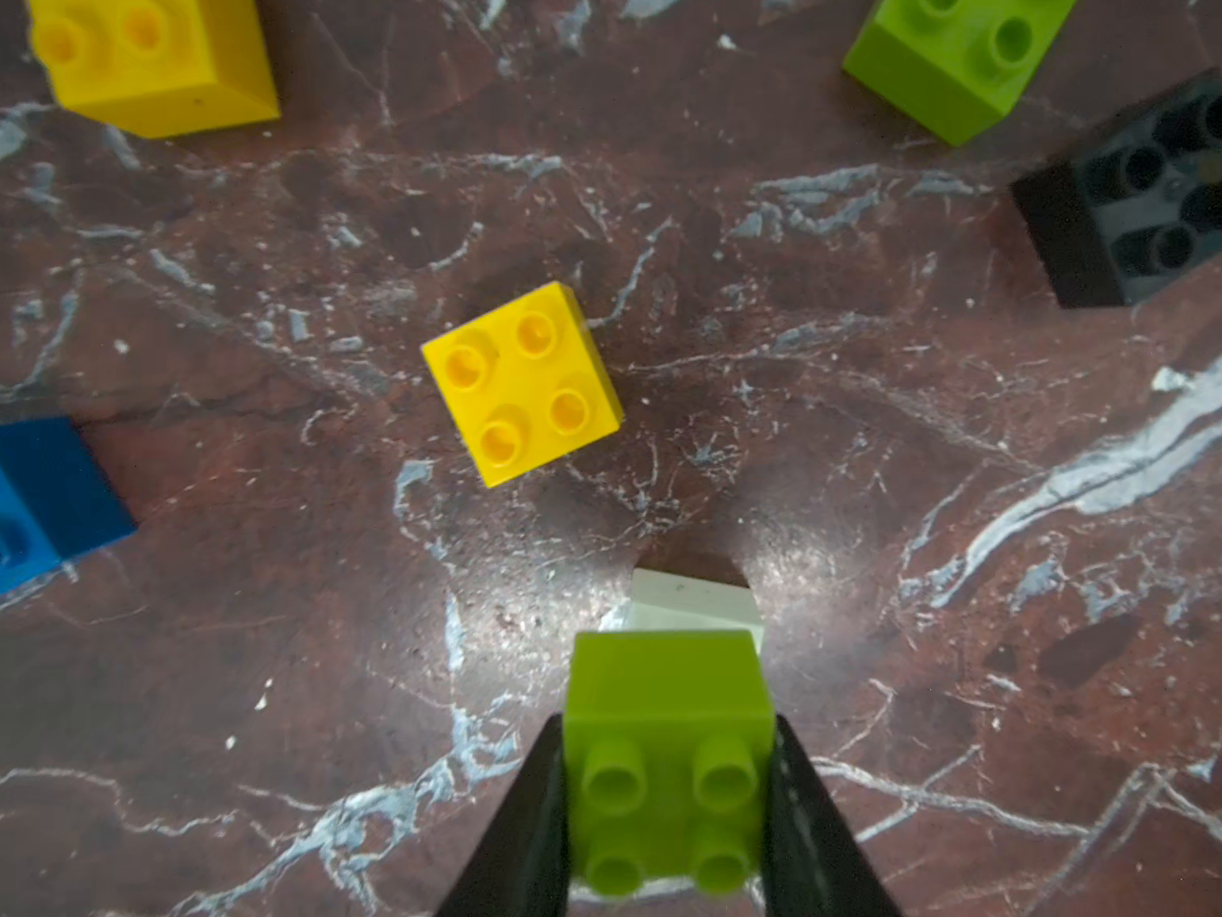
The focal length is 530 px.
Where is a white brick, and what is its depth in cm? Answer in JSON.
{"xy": [695, 602], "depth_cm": 13.4}
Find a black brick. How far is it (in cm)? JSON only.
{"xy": [1140, 191], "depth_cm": 10.5}
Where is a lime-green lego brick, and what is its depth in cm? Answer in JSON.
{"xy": [668, 758], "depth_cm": 8.0}
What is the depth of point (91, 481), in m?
0.133
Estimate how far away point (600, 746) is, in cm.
7.9
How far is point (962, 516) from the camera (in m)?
0.139
